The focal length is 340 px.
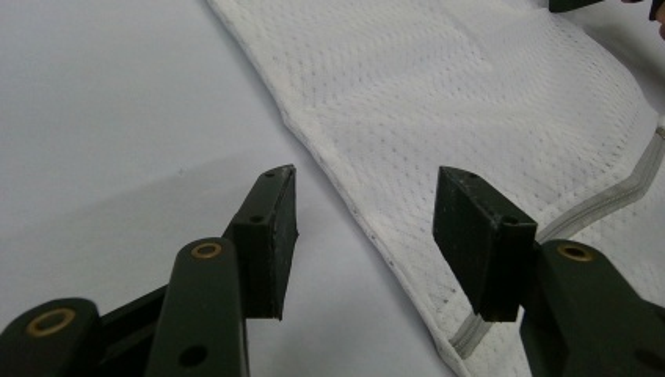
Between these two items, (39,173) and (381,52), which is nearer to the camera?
(39,173)

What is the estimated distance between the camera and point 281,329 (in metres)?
0.121

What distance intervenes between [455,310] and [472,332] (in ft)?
0.038

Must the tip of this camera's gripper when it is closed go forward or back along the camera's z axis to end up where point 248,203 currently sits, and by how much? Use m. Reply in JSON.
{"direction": "back", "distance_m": 0.028}

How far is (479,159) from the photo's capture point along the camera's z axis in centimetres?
18.5

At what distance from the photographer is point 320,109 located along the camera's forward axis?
0.530 feet

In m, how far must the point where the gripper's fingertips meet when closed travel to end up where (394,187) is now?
0.052

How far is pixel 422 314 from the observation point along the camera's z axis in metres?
0.141

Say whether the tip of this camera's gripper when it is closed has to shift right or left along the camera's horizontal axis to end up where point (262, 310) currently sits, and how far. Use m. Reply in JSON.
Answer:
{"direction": "left", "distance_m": 0.026}

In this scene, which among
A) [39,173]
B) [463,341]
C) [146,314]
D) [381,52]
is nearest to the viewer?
[146,314]

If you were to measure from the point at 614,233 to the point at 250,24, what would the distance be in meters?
0.235

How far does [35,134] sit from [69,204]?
0.030 meters

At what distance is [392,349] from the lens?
0.432 ft

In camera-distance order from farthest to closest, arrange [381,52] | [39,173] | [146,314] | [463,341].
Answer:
[381,52] > [463,341] > [39,173] > [146,314]

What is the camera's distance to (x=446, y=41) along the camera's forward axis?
0.707 feet

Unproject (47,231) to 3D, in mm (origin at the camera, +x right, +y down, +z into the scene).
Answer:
(-92, 14, 108)

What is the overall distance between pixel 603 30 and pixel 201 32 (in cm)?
35.5

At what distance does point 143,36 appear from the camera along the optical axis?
146 millimetres

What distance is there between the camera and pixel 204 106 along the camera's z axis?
14.2 cm

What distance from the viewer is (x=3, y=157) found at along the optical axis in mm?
112

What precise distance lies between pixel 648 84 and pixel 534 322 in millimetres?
356

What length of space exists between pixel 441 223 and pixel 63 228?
0.119 m

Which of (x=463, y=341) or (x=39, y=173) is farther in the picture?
(x=463, y=341)

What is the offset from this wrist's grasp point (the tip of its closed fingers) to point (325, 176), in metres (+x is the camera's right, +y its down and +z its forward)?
(-0.013, -0.007, 0.038)

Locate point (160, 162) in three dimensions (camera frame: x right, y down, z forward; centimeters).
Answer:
(-6.5, -1.0, 12.7)

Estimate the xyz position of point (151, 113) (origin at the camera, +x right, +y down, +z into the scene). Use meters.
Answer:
(-0.071, -0.029, 0.133)

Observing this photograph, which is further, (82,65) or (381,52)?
(381,52)
